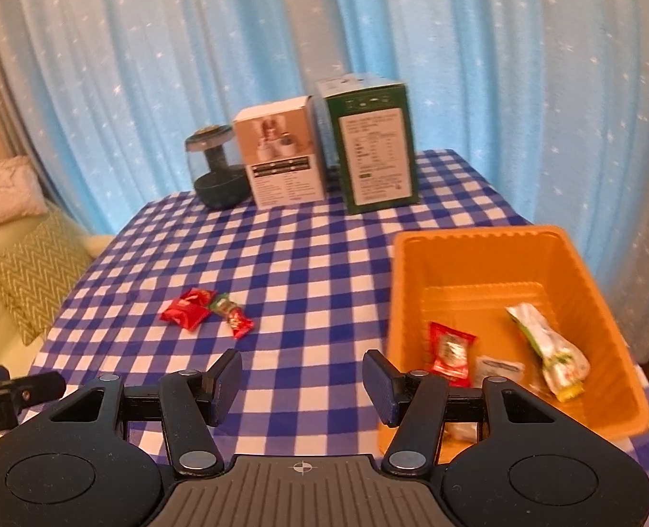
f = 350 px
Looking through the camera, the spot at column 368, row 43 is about 29.5 inches away.
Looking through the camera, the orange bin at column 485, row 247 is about 15.3 inches away.
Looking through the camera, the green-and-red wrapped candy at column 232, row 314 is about 16.6 inches away.
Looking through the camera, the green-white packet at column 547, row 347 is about 11.2 inches away.
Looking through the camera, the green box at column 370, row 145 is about 20.9 inches away.
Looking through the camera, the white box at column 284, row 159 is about 24.6 inches away.
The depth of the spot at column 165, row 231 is 27.5 inches.
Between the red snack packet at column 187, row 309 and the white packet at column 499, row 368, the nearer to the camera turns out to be the white packet.
